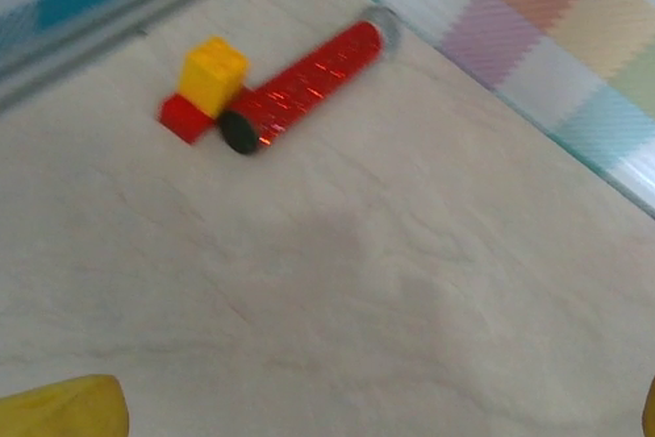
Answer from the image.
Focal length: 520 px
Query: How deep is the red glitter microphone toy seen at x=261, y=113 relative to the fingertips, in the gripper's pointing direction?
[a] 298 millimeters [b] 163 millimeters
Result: [a] 298 millimeters
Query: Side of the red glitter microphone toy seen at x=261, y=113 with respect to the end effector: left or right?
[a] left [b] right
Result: [a] left
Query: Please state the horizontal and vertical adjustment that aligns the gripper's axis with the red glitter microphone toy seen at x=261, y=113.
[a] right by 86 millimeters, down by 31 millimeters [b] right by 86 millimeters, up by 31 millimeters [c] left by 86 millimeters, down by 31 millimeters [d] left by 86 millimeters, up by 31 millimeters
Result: [c] left by 86 millimeters, down by 31 millimeters
